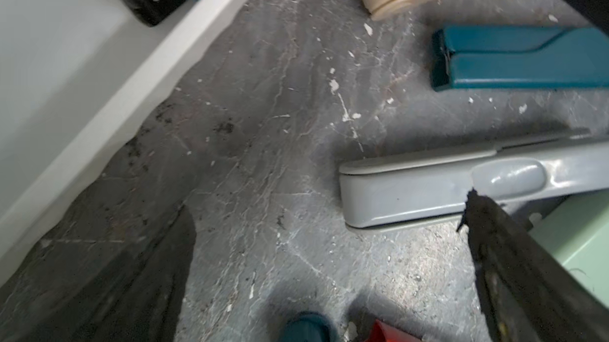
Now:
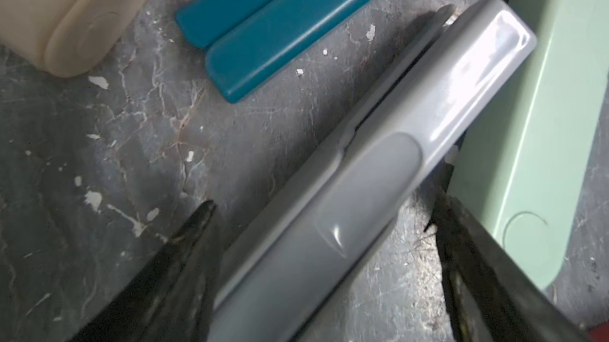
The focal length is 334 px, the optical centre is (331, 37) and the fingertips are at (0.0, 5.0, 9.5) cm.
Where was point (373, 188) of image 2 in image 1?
[508, 180]
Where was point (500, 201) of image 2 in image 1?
[566, 257]
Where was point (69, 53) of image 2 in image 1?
[388, 10]
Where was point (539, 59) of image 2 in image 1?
out of view
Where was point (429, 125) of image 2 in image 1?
[556, 174]
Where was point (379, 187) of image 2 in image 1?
[512, 182]
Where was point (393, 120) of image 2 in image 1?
[539, 154]
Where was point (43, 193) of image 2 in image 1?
[314, 64]
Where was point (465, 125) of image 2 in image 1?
[577, 190]
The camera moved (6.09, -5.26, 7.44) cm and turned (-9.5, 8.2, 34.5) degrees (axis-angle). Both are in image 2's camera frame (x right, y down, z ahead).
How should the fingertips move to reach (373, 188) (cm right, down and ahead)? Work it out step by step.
Same point in image 1: (508, 180)
Lens distortion: small
Without the rotation = (508, 180) rotated by (9.5, -8.2, -34.5) degrees = (478, 16)
Disparity in y = 16 − 188 = -172 px
Pixels from centre = 16 − 37 = -21 px
Depth = (focal length × move down − pixels from centre × move ahead) ÷ disparity = (334 × (-5.26) − (-21) × 7.44) ÷ (-172) = (-1756.84 − (-156.24)) ÷ (-172) = -1600.6 ÷ (-172) = 9.3 cm
Right of the camera ≈ 1.2 cm
Down from the camera ≈ 4.0 cm
Offset = (right, down, depth) − fingertips = (1.2, 4.0, 9.3) − (0.0, 5.0, 9.5) = (1.2, -1.0, -0.2) cm
Would the fingertips close on that exact spot? maybe
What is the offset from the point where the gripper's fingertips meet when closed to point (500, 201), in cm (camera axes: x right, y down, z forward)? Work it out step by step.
Same point in image 1: (566, 257)
Lens distortion: small
Without the rotation = (566, 257) rotated by (9.5, -8.2, -34.5) degrees = (547, 42)
Disparity in y = 42 − 201 = -159 px
Pixels from centre = 42 − 37 = 5 px
Depth = (focal length × move down − pixels from centre × move ahead) ÷ disparity = (334 × (-5.26) − 5 × 7.44) ÷ (-159) = (-1756.84 − 37.2) ÷ (-159) = -1794.04 ÷ (-159) = 11.3 cm
Right of the camera ≈ 5.7 cm
Down from the camera ≈ 5.2 cm
Offset = (right, down, depth) − fingertips = (5.7, 5.2, 11.3) − (0.0, 5.0, 9.5) = (5.7, 0.2, 1.8) cm
Would the fingertips close on that exact spot? no
